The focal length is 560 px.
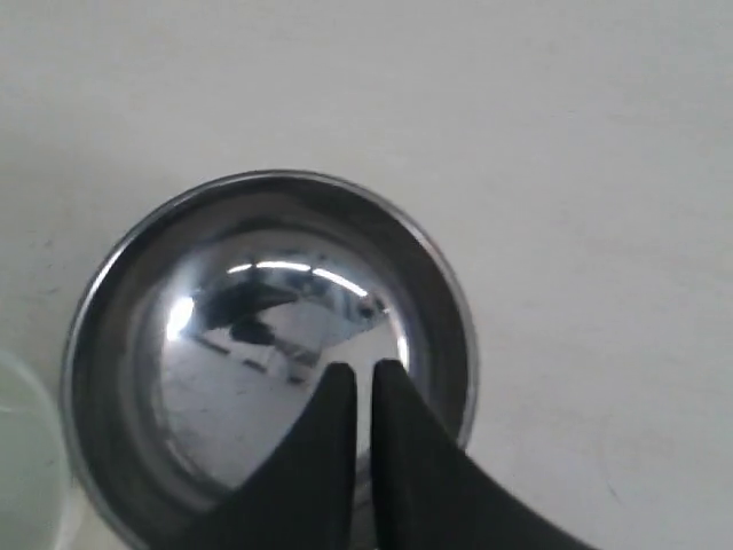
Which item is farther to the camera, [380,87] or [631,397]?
[380,87]

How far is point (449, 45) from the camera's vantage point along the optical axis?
1.062 ft

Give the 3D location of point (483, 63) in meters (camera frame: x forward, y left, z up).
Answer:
(0.316, -0.066, 0.105)

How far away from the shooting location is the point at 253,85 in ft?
1.067

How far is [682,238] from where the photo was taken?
10.49 inches

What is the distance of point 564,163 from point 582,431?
0.428 feet

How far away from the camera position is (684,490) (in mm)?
226

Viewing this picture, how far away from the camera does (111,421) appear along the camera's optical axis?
19.6 cm

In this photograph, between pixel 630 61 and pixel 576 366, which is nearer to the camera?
pixel 576 366

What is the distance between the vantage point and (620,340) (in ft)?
0.822

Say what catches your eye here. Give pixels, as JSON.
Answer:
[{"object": "top steel bowl", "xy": [207, 379]}]

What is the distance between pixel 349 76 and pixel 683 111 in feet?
0.579

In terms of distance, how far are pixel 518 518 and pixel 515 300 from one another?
20.3 cm

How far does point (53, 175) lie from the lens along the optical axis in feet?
1.023

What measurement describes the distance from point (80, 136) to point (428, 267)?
0.752 feet

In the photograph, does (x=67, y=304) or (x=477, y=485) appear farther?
(x=67, y=304)

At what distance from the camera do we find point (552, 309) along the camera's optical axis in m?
0.259

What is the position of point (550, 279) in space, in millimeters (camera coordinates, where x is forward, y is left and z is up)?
(264, -87, -13)
